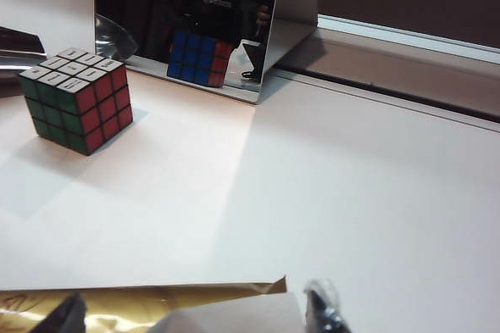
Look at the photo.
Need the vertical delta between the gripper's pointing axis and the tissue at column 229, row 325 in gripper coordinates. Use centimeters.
1.4 centimetres down.
